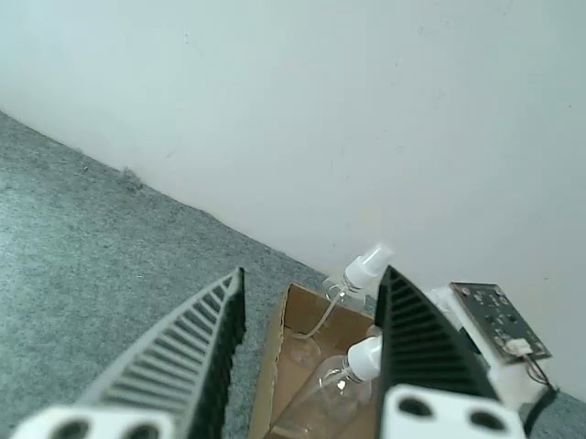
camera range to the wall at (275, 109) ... 457 mm
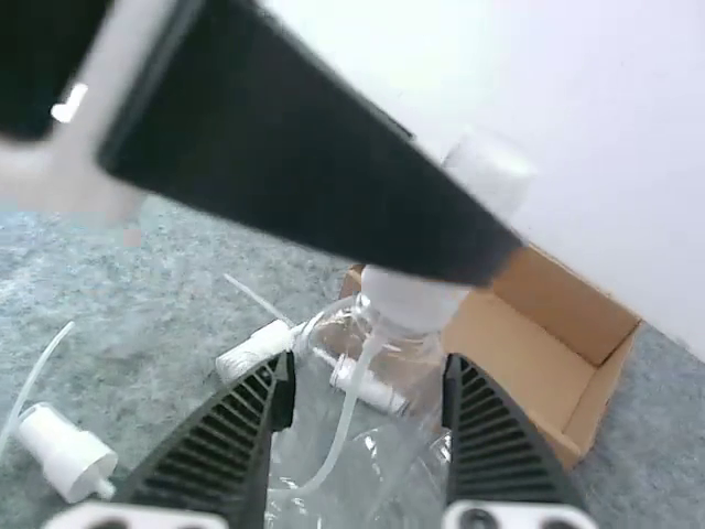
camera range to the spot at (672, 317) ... 433 mm
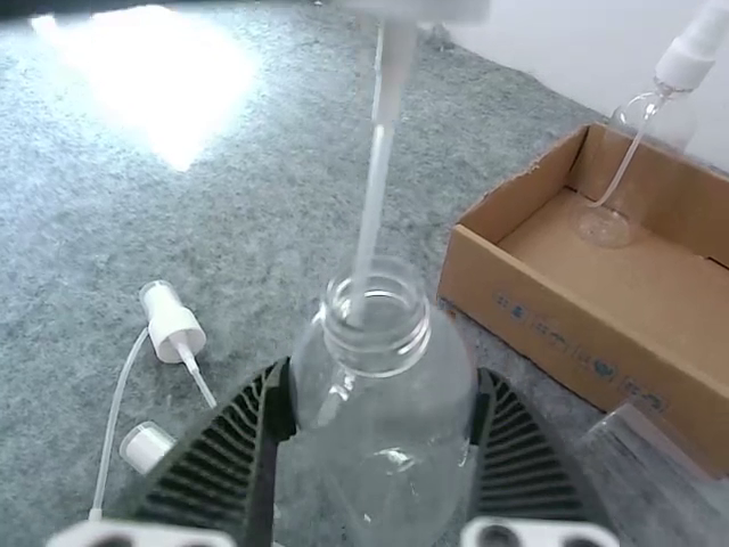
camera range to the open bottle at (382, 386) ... 104 mm
